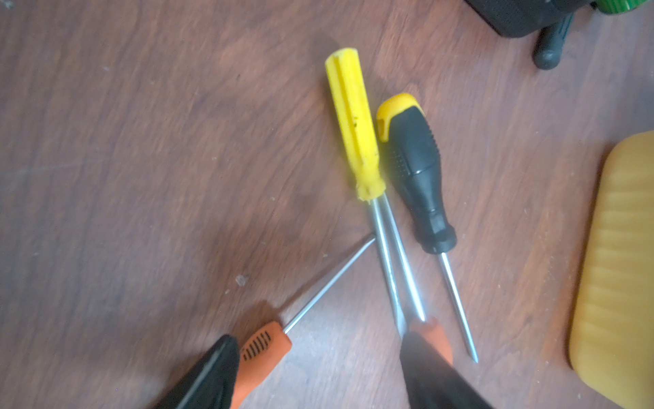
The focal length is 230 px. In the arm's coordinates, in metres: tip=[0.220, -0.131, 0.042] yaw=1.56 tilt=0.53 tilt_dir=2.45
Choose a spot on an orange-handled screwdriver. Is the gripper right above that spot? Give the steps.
Orange-handled screwdriver: at (269, 344)
Going straight down, the gripper lands at: (301, 302)
Error right in the image: about -0.019 m
Error up in the image: about -0.009 m
Image right, in the arm's axes = (cos(yaw), sin(yaw)) = (cos(1.56), sin(1.56)) = (0.011, 1.000)
Image up, in the arm's axes = (-sin(yaw), cos(yaw)) = (-1.000, 0.011)
Move = error right * image right + error up * image up = -0.019 * (0.011, 1.000) + (-0.009) * (-1.000, 0.011) = (0.009, -0.019) m
Target = tip + move = (0.220, -0.131) + (0.009, -0.019) = (0.229, -0.150) m
Distance to move = sqrt(0.009^2 + (-0.019)^2) = 0.021 m
Lined up (within 0.02 m)? 0.021 >= 0.02, so no
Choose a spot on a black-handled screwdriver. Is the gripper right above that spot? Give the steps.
Black-handled screwdriver: at (407, 147)
Going straight down, the gripper lands at: (301, 302)
Error right in the image: about 0.050 m
Error up in the image: about 0.079 m
Image right, in the arm's axes = (cos(yaw), sin(yaw)) = (cos(1.56), sin(1.56)) = (0.011, 1.000)
Image up, in the arm's axes = (-sin(yaw), cos(yaw)) = (-1.000, 0.011)
Move = error right * image right + error up * image up = 0.050 * (0.011, 1.000) + 0.079 * (-1.000, 0.011) = (-0.078, 0.051) m
Target = tip + move = (0.220, -0.131) + (-0.078, 0.051) = (0.142, -0.080) m
Distance to move = sqrt((-0.078)^2 + 0.051^2) = 0.093 m
Lined up (within 0.02 m)? 0.093 >= 0.02, so no
